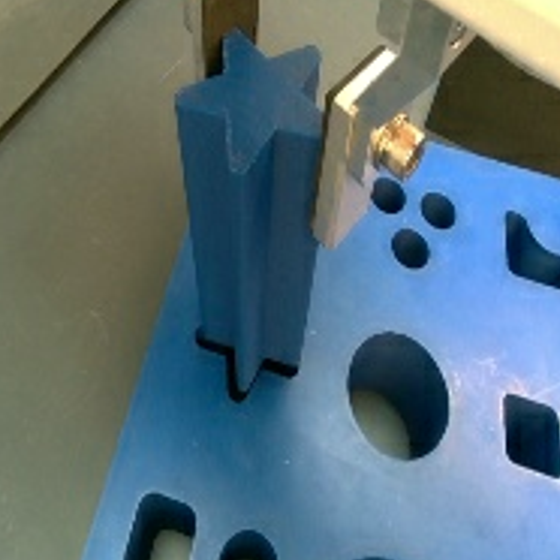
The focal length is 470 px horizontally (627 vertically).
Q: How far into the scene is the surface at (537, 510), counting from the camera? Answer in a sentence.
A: The image puts the surface at (537, 510) at a depth of 19.0 cm.
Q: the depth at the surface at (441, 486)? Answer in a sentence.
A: Along the camera's viewing axis, the surface at (441, 486) is 19.0 cm out.
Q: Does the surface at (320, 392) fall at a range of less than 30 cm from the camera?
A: Yes
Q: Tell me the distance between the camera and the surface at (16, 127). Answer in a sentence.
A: The surface at (16, 127) lies at roughly 31.0 cm from the camera.
